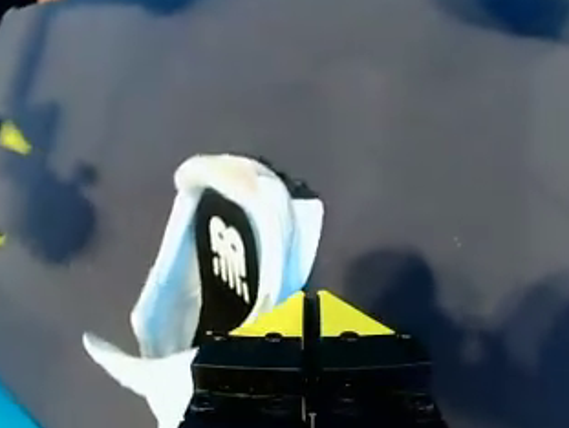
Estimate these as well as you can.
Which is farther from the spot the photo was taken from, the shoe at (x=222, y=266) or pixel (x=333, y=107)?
pixel (x=333, y=107)

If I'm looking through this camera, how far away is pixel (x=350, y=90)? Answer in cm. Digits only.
33.9

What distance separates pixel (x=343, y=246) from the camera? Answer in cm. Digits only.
31.1

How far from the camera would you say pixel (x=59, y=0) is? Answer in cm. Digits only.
59.1

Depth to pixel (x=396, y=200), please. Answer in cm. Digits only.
30.4

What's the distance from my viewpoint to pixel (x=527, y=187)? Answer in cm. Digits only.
26.8

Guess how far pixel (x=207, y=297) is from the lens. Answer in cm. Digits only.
29.2

